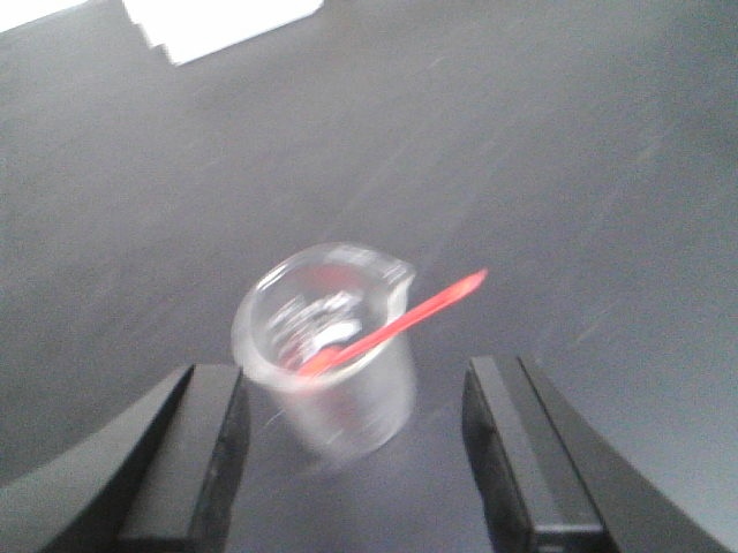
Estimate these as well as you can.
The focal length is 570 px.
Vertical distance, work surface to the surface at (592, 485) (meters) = 0.15
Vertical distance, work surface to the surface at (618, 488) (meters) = 0.15
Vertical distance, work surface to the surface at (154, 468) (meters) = 0.16
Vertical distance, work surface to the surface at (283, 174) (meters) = 0.00
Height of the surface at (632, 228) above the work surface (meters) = 0.00
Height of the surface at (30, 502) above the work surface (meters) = 0.17
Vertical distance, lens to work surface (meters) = 0.23
